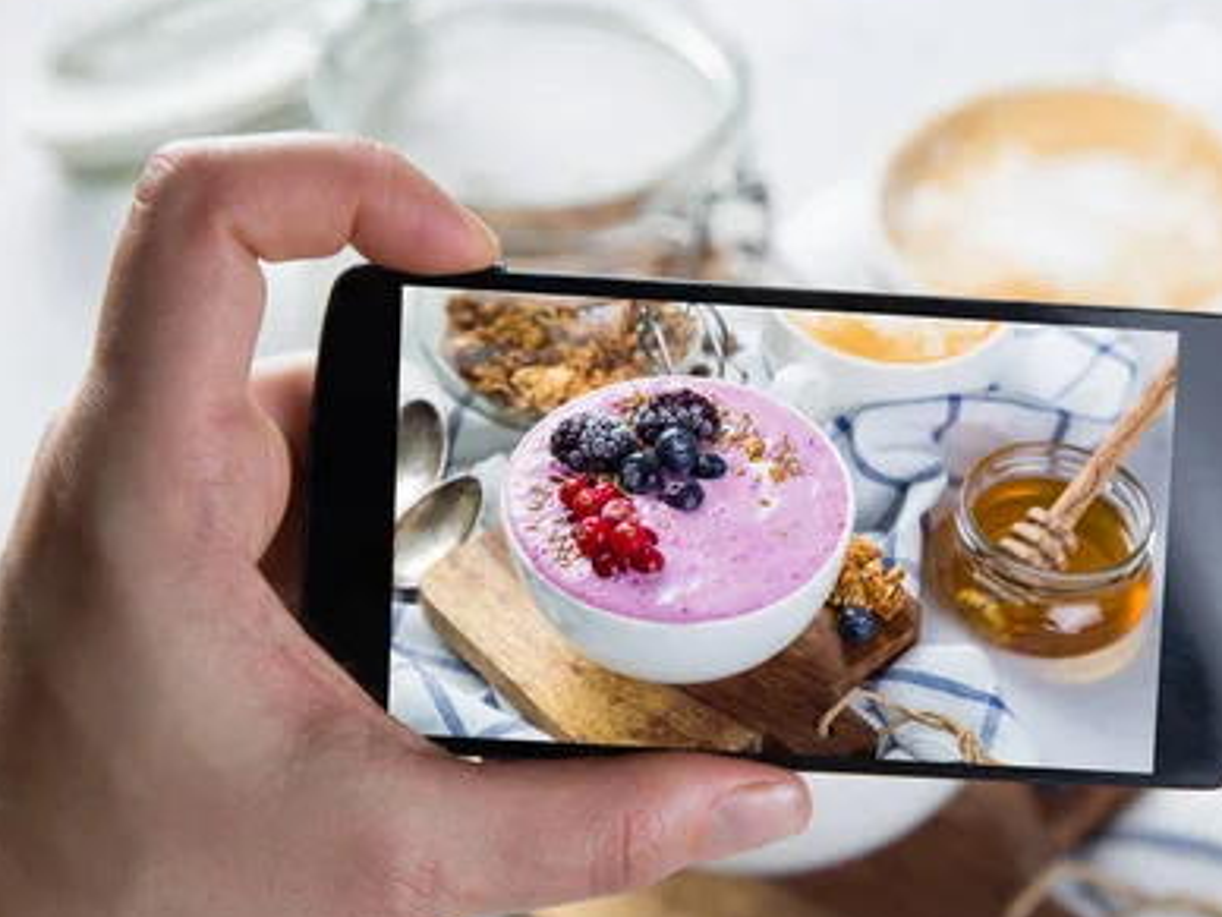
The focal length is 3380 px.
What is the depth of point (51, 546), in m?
0.539
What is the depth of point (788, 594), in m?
0.547
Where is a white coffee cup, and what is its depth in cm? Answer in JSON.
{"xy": [1075, 203], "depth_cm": 73.9}
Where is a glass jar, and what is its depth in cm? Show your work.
Location: (562, 115)
Endpoints: (341, 29), (766, 196)
Apparent size = √((766 − 341)² + (196 − 29)²) = 457 px
True size ≈ 9.9 cm
Distance = focal length × true size ÷ apparent size = 3380 × 9.9 ÷ 457 = 73.2 cm
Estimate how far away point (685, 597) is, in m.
0.545
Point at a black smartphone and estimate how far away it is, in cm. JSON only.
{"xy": [795, 521], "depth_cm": 55.1}
